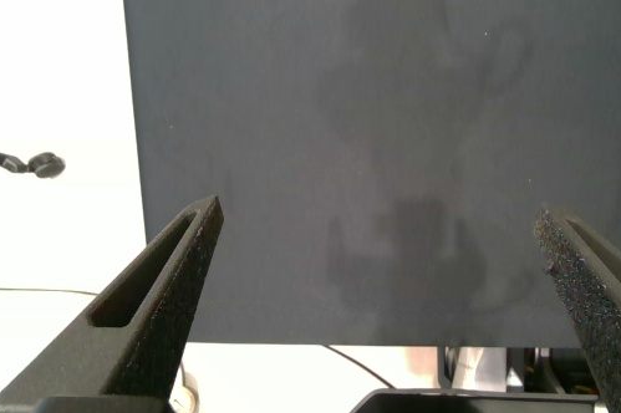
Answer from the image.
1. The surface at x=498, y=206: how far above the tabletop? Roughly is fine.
0mm
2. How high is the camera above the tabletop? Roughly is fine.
348mm
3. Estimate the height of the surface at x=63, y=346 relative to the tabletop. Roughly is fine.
288mm
